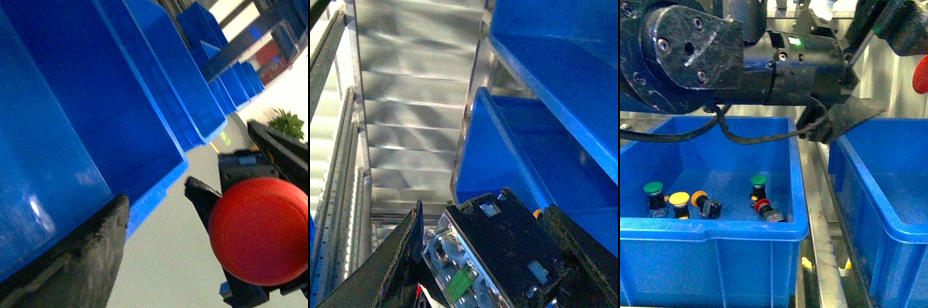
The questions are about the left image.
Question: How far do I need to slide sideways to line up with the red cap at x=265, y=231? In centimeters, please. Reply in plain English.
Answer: The left/right gap between the gripper fingers and the red cap at x=265, y=231 measures 1.4 cm right.

